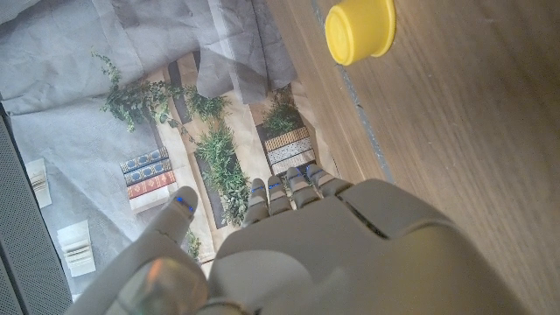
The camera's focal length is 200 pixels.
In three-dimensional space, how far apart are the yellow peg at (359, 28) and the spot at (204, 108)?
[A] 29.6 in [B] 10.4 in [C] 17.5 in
[C]
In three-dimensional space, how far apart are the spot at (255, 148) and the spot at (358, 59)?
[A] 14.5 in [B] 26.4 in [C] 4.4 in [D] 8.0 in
[A]
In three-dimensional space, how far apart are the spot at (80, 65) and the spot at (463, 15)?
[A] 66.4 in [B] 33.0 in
[B]
